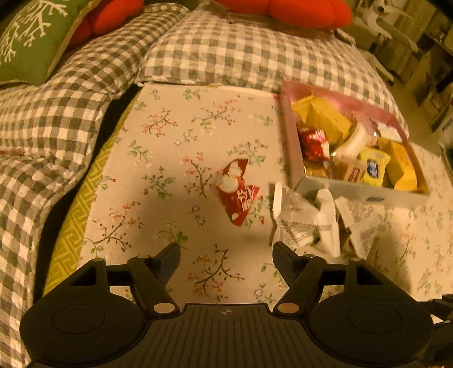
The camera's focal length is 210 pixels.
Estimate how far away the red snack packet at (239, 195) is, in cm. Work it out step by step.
Actual span ≈ 5.9 cm
Edges: (227, 164), (247, 214)
Span in pixels = √((247 − 227)² + (214 − 164)²) = 54 px
Distance = focal length × actual span / span in pixels = 210 × 5.9 / 54 = 22.9 cm
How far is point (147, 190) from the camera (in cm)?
23.6
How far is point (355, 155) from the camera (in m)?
0.24
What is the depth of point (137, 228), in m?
0.21
